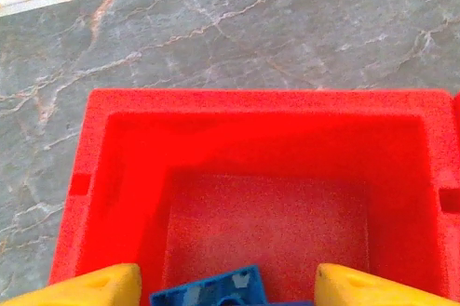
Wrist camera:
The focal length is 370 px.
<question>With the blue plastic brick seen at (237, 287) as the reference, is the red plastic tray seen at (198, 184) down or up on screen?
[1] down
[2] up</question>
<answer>2</answer>
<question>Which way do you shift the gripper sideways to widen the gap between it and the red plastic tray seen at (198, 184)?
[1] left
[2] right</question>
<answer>2</answer>
